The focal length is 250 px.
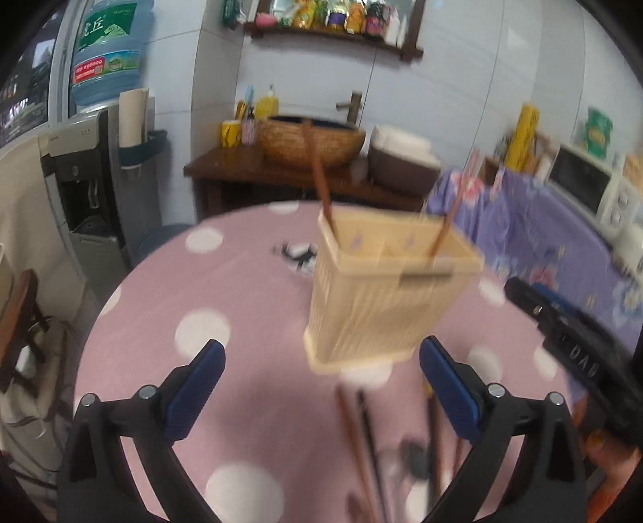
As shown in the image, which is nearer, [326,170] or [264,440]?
[264,440]

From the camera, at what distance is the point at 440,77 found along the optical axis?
30.26 inches

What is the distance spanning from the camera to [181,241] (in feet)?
1.236

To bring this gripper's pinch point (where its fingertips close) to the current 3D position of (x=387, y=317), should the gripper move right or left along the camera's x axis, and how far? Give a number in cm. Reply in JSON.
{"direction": "right", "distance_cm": 5.6}

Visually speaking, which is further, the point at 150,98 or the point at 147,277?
the point at 150,98

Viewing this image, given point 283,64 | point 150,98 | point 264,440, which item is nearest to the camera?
point 264,440

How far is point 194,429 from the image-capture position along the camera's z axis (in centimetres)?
17.3

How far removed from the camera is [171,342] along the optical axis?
238 millimetres

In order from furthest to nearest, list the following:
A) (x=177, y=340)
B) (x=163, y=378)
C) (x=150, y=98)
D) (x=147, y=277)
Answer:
1. (x=150, y=98)
2. (x=147, y=277)
3. (x=177, y=340)
4. (x=163, y=378)

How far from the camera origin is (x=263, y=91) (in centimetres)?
86.6

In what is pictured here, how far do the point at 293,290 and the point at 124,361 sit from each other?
24.4 centimetres

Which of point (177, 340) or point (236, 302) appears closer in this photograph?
point (177, 340)

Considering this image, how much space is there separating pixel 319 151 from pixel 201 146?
448 millimetres

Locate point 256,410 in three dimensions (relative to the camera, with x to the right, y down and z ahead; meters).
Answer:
(-0.063, 0.135, 0.204)

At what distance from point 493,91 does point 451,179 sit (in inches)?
28.24

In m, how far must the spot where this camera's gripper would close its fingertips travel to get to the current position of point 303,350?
0.150

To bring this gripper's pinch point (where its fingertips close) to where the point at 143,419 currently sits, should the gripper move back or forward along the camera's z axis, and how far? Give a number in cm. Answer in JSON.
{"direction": "back", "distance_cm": 8.1}

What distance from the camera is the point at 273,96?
84.9 cm

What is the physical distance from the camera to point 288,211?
0.509m

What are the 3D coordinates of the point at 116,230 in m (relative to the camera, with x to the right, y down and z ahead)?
(-0.667, -0.128, 0.585)

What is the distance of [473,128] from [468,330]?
3.689 feet

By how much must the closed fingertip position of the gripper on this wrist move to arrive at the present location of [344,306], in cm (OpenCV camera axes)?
(1.7, -0.8, 5.0)

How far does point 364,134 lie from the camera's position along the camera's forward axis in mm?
728

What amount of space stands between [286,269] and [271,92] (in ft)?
2.968

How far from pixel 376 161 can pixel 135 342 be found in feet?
2.353

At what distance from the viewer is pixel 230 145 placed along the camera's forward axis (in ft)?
2.846

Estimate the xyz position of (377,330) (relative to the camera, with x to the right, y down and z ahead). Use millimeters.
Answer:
(51, 55, 217)
